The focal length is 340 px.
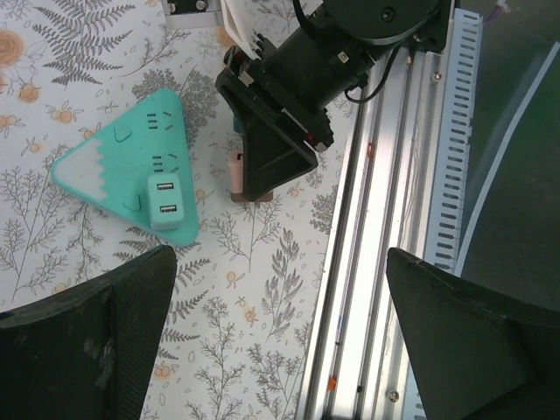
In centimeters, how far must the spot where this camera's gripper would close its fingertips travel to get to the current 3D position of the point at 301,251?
20.5

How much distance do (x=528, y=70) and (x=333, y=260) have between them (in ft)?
1.117

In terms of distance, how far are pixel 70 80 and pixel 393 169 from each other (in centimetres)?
35.5

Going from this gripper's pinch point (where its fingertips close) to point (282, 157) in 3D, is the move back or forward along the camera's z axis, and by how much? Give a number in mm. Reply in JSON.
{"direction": "forward", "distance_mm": 132}

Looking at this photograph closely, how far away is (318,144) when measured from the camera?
265mm

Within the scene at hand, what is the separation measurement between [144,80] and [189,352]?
28.0 cm

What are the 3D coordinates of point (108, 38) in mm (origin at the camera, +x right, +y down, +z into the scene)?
(-180, -184, 363)

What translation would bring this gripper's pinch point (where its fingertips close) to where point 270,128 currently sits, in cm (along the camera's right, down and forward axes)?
(-0.6, -8.2, 11.3)

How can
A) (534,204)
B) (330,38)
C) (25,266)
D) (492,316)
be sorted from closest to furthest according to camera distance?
(492,316) < (330,38) < (25,266) < (534,204)

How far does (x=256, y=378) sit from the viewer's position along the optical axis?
1.078ft

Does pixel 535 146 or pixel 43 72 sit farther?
pixel 535 146

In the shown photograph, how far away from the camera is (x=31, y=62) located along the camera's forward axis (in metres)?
0.351

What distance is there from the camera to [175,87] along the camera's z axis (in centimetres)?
36.3

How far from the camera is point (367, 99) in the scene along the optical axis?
0.379m

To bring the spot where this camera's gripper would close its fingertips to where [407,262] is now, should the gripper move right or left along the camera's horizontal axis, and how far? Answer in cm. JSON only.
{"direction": "right", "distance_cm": 4.6}

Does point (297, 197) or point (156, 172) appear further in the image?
point (297, 197)

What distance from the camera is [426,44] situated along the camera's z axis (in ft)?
1.297

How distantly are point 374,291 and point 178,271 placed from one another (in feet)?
0.652

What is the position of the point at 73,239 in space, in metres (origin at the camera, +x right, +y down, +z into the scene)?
(-0.197, 0.028, 0.329)

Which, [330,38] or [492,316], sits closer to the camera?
[492,316]

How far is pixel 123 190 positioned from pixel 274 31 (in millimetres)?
243

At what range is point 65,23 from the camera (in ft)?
1.184

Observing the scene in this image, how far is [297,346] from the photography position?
337 millimetres

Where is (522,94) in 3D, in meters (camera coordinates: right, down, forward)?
(0.297, -0.140, 0.409)

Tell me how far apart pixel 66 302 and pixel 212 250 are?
0.257 metres

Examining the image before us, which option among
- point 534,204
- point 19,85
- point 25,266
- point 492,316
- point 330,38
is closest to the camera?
point 492,316

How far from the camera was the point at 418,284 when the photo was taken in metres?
0.111
